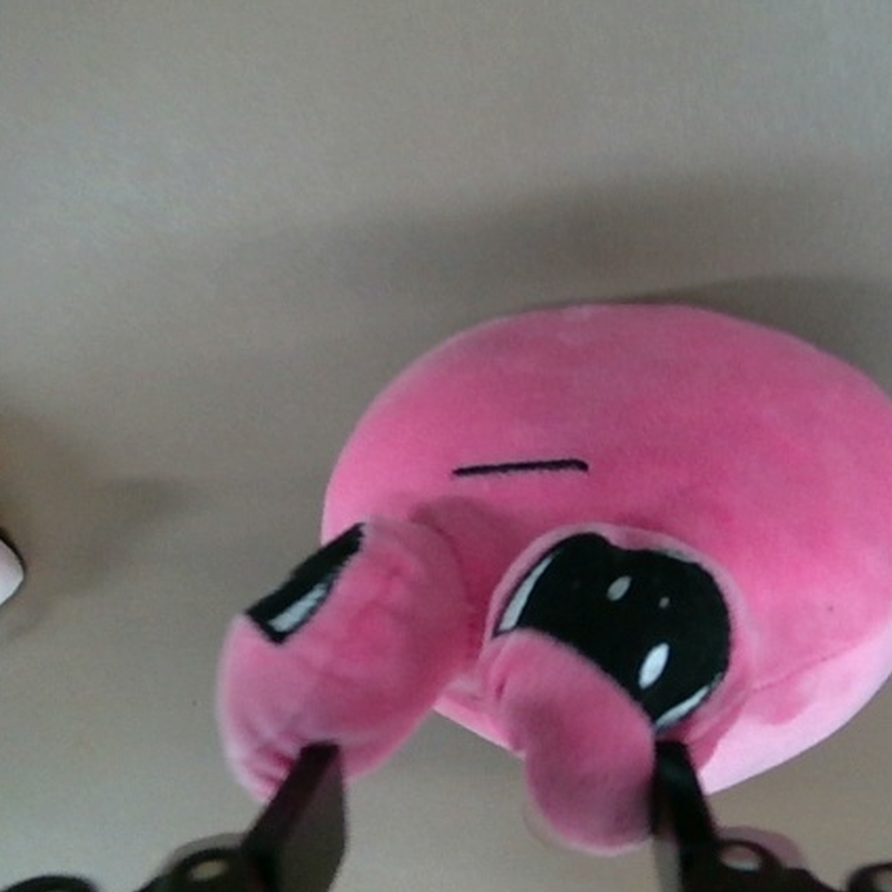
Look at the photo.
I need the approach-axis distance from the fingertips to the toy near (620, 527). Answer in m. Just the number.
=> 0.013
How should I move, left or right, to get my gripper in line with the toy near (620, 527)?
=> right
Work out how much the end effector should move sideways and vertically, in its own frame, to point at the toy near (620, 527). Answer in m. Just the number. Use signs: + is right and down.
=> [0.026, -0.049]
